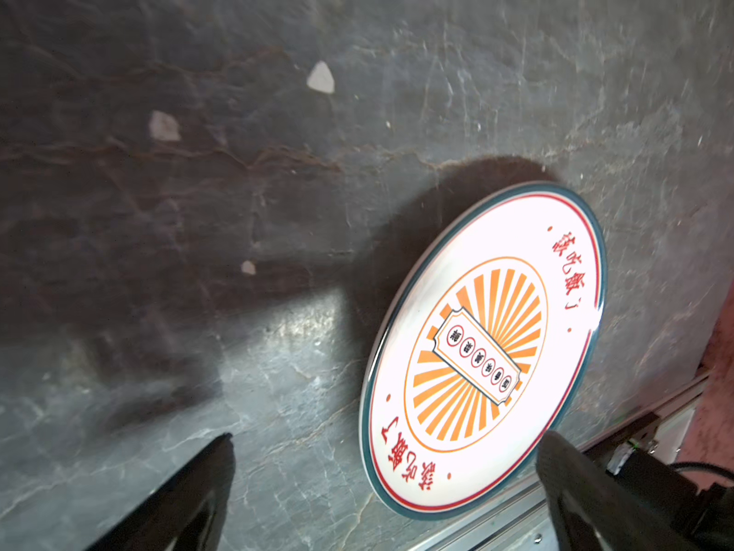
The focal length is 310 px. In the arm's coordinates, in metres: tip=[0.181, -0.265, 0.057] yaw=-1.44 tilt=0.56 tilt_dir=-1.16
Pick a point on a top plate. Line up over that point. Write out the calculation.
Top plate: at (488, 334)
Spot straight below the gripper: (330, 367)
Offset right in the picture ≈ 0.090 m
Offset up in the picture ≈ -0.007 m (measured in the arm's xy plane; from this camera angle, the point appears above the landing spot)
Picture right, in the arm's axes = (cos(yaw), sin(yaw)) = (cos(-1.44), sin(-1.44)) = (0.130, -0.991)
Picture up, in the arm's axes = (-sin(yaw), cos(yaw)) = (0.991, 0.130)
Move = offset right × picture right + offset up × picture up = 0.090 × (0.130, -0.991) + (-0.007) × (0.991, 0.130) = (0.005, -0.090) m
Goal = tip + move = (0.181, -0.265) + (0.005, -0.090) = (0.186, -0.355) m
Distance to move = √(0.005² + (-0.090)²) = 0.090 m
Lined up already (within 0.02 m)? 0.090 ≥ 0.02, so no
